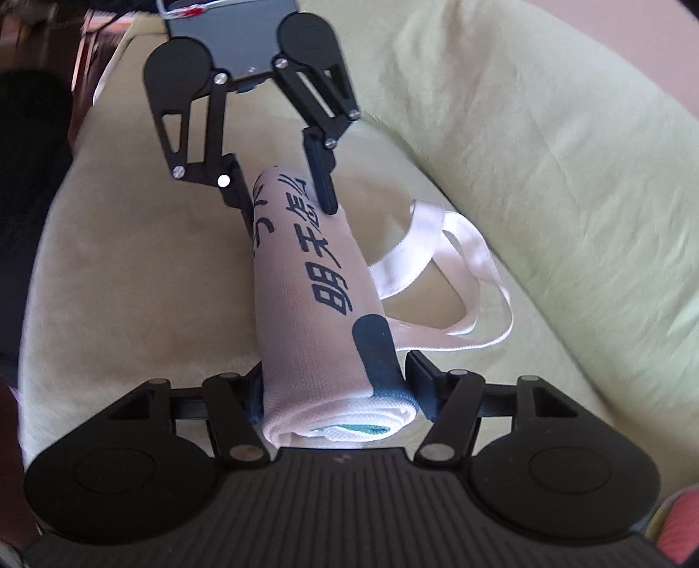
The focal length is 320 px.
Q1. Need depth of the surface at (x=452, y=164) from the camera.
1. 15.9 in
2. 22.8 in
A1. 2. 22.8 in

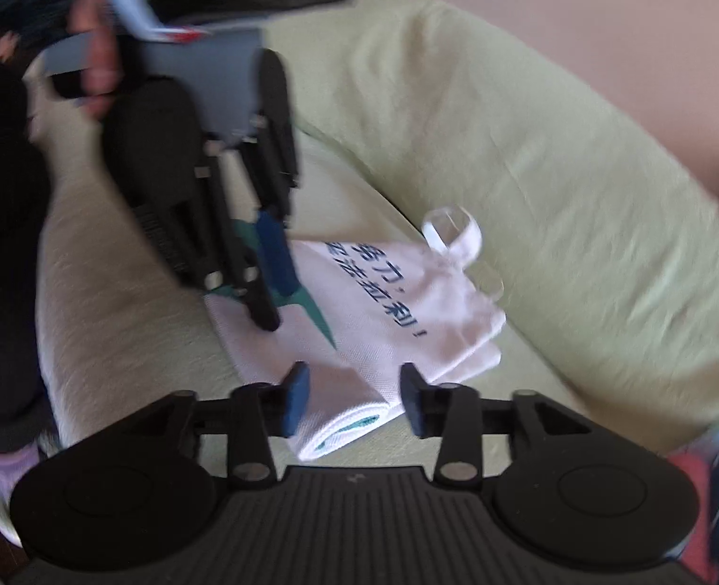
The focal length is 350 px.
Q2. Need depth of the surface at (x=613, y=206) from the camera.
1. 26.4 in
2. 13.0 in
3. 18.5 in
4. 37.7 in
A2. 3. 18.5 in

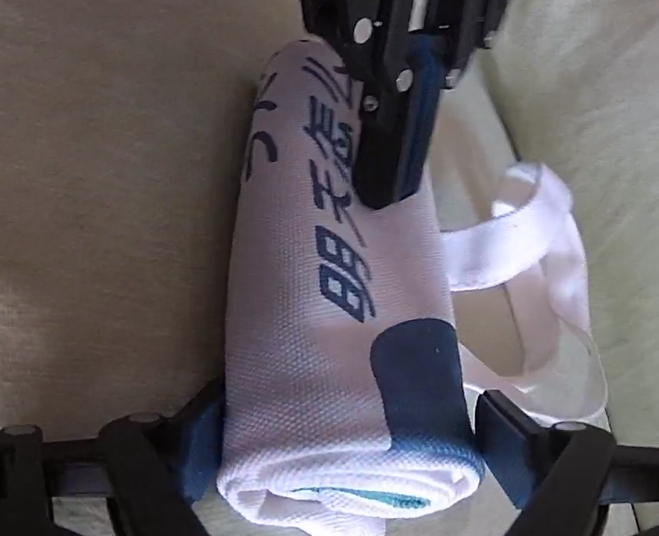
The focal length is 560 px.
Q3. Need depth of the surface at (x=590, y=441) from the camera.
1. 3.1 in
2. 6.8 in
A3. 1. 3.1 in

